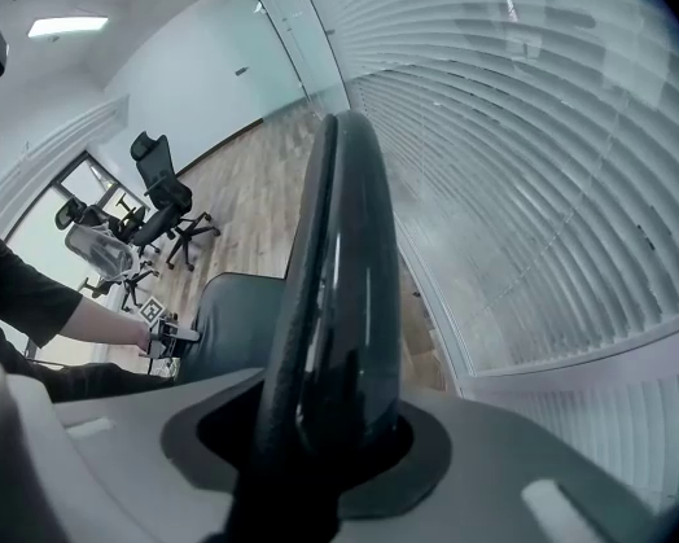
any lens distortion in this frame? Yes, strong fisheye distortion
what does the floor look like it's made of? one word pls Wood
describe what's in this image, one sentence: A wide-angle view of an office room with a large dark curved padded object up close, a person's arm holding a device on the left, office chairs behind it, and white blinds on the right.
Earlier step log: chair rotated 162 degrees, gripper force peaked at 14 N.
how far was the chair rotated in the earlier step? 162 degrees
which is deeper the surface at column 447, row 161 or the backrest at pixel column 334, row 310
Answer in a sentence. Measured from the camera, the farther of the surface at column 447, row 161 and the backrest at pixel column 334, row 310 is the surface at column 447, row 161.
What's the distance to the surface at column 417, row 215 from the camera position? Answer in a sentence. Looking through the camera, the surface at column 417, row 215 is about 724 millimeters away.
